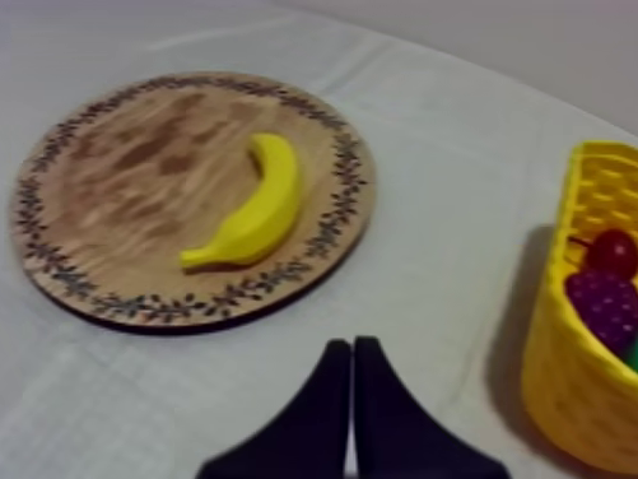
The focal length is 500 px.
I need to know if the banana located at (250,210) is closer than 20 cm to the camera. Return a boolean.
False
does the point at (68,347) sit further than 70 cm away from the lens
Return a boolean.
False
The point at (338,284) — depth? Round it.
Roughly 33 cm.
Tell me how far into the scene the small red fruit located at (613,251) sits, measured from the camera. Round it.
It's about 33 cm away.
